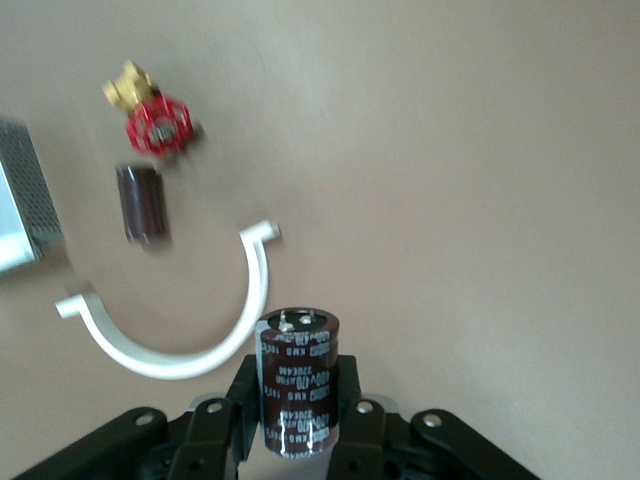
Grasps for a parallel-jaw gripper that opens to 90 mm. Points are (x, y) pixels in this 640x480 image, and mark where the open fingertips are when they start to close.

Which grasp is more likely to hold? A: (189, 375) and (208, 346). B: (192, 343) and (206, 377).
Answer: B

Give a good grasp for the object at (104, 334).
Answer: [[199, 340], [213, 376]]

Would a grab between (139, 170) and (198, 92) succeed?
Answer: Yes

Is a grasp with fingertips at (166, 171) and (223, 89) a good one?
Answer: No

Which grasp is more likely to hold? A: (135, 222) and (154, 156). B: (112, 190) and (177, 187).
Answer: B

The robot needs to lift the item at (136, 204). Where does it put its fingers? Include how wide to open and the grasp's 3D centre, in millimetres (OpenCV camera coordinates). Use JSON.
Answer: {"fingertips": [[110, 213], [184, 195]], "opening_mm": 70, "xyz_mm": [-150, -34, 329]}

